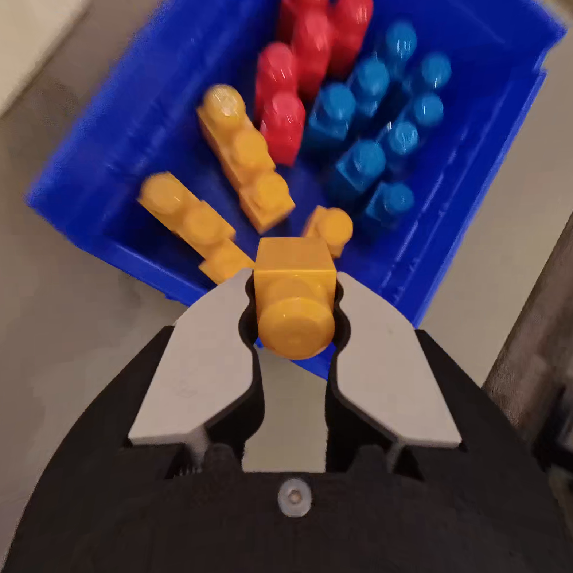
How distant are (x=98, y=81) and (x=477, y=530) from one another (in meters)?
0.345

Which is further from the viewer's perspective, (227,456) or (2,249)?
(2,249)

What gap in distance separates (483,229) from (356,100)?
0.607 ft

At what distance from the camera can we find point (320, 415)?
27.0 centimetres

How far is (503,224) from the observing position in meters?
0.304

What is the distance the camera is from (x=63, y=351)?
24.0cm

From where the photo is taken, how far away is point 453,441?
0.061 m

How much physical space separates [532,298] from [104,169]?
1.561 m

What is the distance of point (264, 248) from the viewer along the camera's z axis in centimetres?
12.7

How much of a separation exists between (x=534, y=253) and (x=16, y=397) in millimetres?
499

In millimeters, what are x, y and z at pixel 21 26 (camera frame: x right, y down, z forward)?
(-205, -202, 240)

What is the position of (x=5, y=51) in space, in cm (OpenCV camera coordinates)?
(-21.6, -18.1, 23.8)

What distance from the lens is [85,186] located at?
0.168 meters

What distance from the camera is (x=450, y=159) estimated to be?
23.9cm

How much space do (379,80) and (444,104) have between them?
4.03 inches

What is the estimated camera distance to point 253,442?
10.25 inches

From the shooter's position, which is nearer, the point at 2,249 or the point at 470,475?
the point at 470,475

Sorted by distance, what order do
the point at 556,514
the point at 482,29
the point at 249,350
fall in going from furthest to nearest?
the point at 482,29, the point at 249,350, the point at 556,514

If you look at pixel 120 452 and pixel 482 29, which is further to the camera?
pixel 482 29

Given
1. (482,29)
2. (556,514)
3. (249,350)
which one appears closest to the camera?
(556,514)

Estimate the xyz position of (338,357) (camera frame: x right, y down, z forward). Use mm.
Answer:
(15, 20, 82)

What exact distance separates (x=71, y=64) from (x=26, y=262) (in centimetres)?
16.4

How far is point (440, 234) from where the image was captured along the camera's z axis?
19.9cm
